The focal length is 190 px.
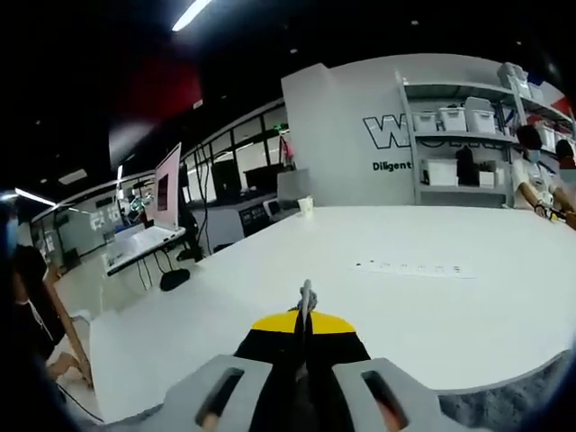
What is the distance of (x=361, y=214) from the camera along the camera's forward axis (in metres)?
0.80

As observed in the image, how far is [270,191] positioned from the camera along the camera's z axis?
2.63m

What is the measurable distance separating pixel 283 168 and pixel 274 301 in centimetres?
250.6

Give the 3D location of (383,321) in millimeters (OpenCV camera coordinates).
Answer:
(124, 140, 230)

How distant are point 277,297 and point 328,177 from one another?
2473 millimetres

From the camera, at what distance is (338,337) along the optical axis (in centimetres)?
7.7

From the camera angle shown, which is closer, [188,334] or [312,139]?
[188,334]

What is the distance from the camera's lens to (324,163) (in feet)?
8.49

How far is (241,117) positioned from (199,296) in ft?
14.54

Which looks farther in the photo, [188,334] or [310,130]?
[310,130]

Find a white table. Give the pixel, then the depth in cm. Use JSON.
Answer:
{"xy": [432, 297], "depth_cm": 24.2}

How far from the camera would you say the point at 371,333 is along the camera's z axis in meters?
0.22

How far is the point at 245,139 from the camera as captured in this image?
3947mm

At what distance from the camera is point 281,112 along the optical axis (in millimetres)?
3323

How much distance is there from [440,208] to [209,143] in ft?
17.95

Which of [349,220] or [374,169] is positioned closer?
[349,220]

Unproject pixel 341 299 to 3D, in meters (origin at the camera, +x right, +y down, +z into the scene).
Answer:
(0.075, 0.128, 0.305)

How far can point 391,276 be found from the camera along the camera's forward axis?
1.093 ft
